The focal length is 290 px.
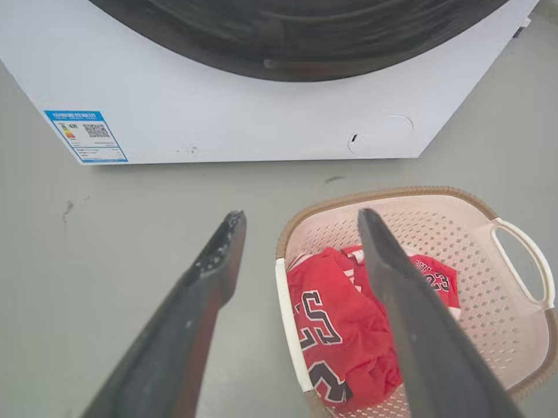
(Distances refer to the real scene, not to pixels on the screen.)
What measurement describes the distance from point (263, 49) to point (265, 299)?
0.329 m

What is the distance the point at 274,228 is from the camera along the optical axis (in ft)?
1.589

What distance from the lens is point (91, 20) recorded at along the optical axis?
11.38 inches

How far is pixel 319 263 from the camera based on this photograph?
0.365m

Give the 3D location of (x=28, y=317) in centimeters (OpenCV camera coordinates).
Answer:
(-33.4, 14.5, 40.3)

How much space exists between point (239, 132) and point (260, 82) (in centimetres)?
10.1

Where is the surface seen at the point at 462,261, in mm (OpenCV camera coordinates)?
(275, 79, 401)

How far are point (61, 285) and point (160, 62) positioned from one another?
13.22 inches

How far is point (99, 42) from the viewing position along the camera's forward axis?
1.017 ft

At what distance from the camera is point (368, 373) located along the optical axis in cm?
28.9

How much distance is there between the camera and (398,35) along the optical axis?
0.885 ft

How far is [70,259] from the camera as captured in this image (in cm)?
44.3

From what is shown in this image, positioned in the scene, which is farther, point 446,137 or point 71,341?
point 446,137

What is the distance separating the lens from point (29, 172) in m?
0.511

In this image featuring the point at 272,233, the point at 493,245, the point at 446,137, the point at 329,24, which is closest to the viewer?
the point at 329,24

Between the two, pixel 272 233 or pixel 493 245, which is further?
pixel 272 233

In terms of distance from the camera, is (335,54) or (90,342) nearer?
(335,54)

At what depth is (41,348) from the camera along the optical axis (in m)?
0.386

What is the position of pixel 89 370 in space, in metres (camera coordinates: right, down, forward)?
(-0.237, 0.202, 0.377)

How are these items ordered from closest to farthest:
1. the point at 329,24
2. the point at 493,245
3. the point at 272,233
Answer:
1. the point at 329,24
2. the point at 493,245
3. the point at 272,233

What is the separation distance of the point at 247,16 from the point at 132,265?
1.210ft

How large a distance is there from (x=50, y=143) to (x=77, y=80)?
0.263 meters

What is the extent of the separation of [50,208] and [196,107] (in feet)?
0.980
